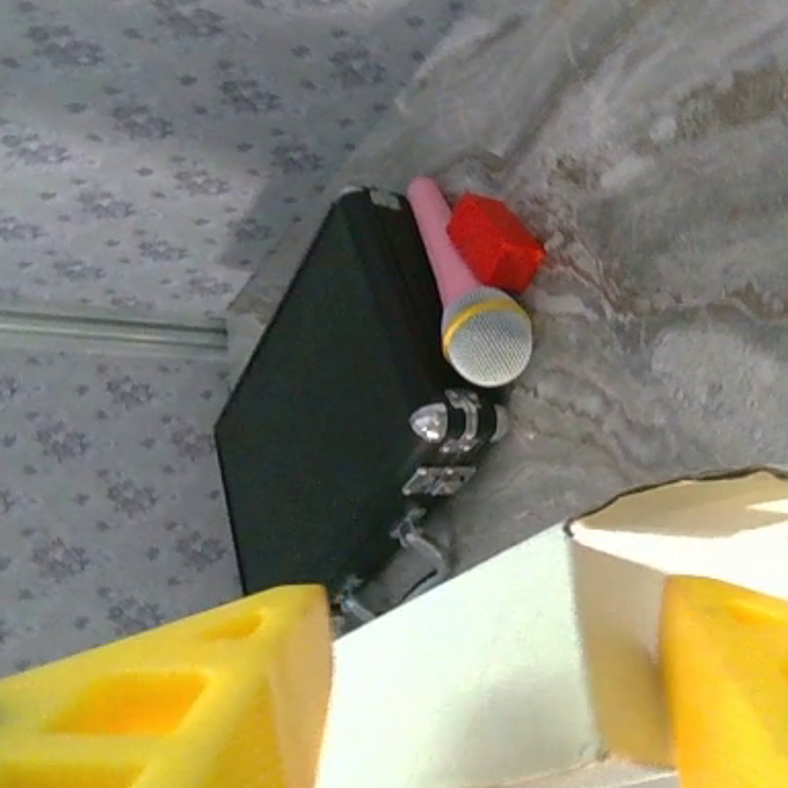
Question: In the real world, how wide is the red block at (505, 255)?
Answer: Something like 39 mm.

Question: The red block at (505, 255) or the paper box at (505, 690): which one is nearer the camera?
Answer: Closer: the paper box

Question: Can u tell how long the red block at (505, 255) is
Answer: I'd guess 67 mm.

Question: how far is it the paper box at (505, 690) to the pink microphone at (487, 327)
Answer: roughly 353 mm

